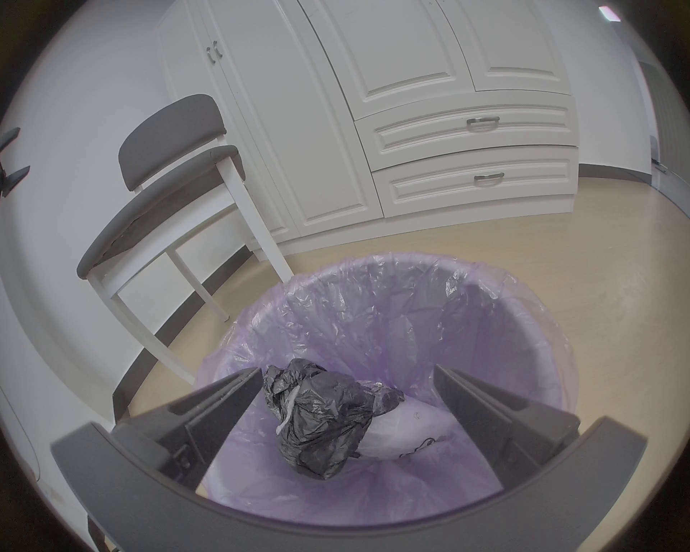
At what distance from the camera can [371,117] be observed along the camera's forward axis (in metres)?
0.48

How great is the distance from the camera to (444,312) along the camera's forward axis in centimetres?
13.9

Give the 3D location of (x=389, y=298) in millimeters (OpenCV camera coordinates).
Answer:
(43, 21, 176)

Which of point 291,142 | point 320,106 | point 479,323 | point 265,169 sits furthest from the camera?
point 265,169

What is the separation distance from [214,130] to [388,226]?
71.4 cm

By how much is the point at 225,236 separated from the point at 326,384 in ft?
4.16

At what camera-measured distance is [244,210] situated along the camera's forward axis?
0.27 m

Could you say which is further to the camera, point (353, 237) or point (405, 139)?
point (353, 237)

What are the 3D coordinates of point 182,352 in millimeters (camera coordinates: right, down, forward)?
(-693, 322, 604)

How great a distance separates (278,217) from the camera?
0.84 m

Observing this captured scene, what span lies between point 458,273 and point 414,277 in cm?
3.9

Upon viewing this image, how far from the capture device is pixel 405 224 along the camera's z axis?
2.319 ft

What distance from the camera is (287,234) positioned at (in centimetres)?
88.6

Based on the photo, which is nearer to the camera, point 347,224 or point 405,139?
point 405,139

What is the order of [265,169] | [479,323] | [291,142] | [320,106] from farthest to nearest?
1. [265,169]
2. [291,142]
3. [320,106]
4. [479,323]

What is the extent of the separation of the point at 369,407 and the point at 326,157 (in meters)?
0.72

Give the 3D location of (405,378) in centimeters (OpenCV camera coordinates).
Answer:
(6.7, 11.3, 18.6)

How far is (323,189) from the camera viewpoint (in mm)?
693

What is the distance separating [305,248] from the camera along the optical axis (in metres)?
0.92

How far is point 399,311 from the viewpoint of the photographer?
0.568 ft

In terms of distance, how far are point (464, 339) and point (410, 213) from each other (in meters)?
0.63

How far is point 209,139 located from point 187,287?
0.78 metres

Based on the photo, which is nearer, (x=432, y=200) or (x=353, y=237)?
(x=432, y=200)
